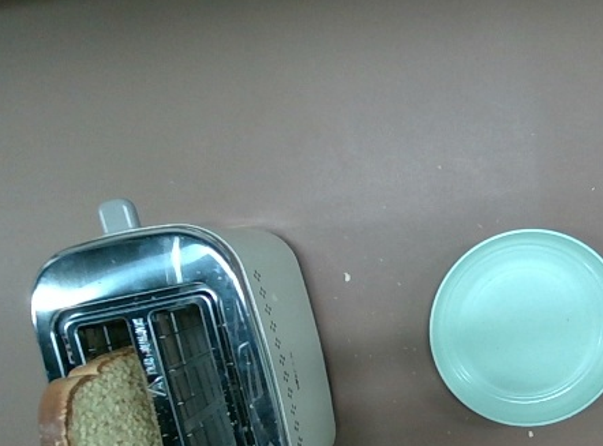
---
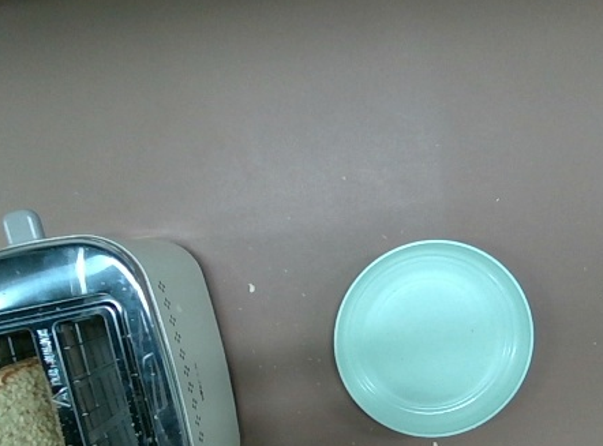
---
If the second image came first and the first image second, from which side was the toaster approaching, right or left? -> left
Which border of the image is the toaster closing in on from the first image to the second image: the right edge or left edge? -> left edge
